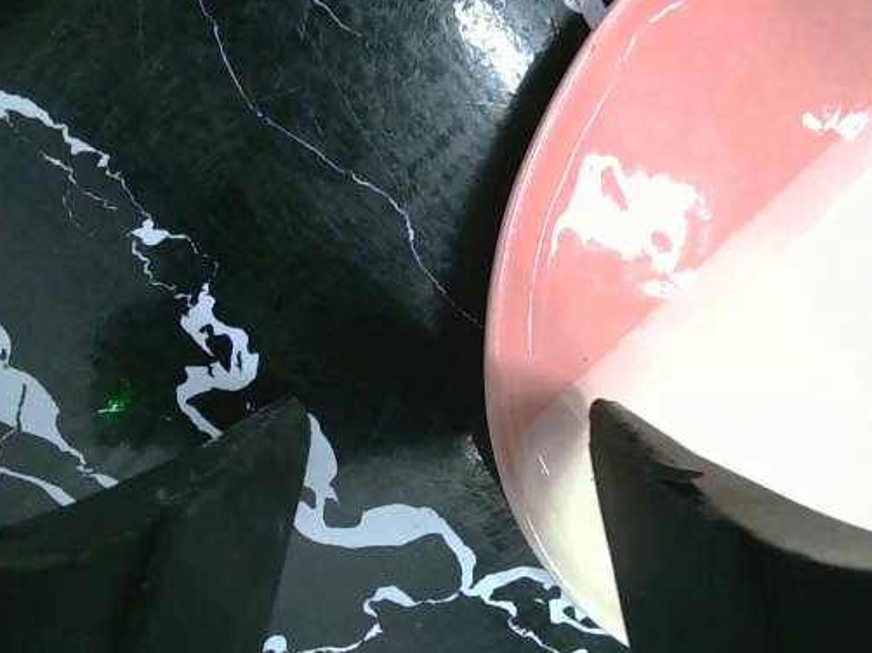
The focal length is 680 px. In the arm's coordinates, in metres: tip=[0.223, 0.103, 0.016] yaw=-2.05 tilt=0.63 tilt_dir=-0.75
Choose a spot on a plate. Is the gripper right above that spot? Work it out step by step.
Plate: pixel (765, 254)
Where the gripper would land: (437, 401)
Offset right in the picture ≈ 0.075 m
Offset up in the picture ≈ 0.035 m
Picture right, in the arm's axes = (cos(yaw), sin(yaw)) = (cos(-2.05), sin(-2.05)) = (-0.461, -0.887)
Picture up, in the arm's axes = (-sin(yaw), cos(yaw)) = (0.887, -0.461)
Move = offset right × picture right + offset up × picture up = 0.075 × (-0.461, -0.887) + 0.035 × (0.887, -0.461) = (-0.004, -0.083) m
Goal = tip + move = (0.223, 0.103) + (-0.004, -0.083) = (0.219, 0.020) m
Distance to move = √((-0.004)² + (-0.083)²) = 0.083 m
Lined up (within 0.02 m)? 0.083 ≥ 0.02, so no
